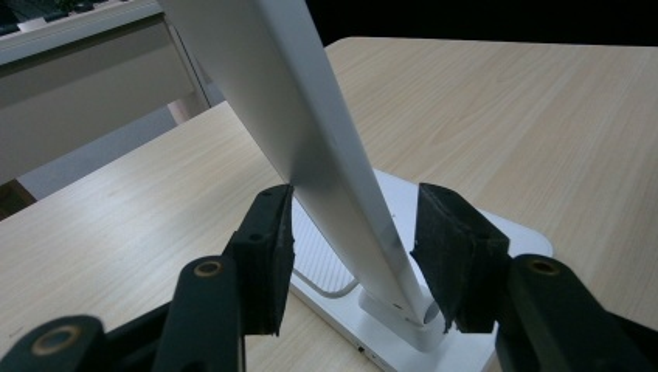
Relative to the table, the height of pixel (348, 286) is 22 millimeters.
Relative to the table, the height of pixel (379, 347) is 18 millimeters.
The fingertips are 110 millimeters off the table.
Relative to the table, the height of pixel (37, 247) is 0 millimeters.
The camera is 187 millimeters above the table.
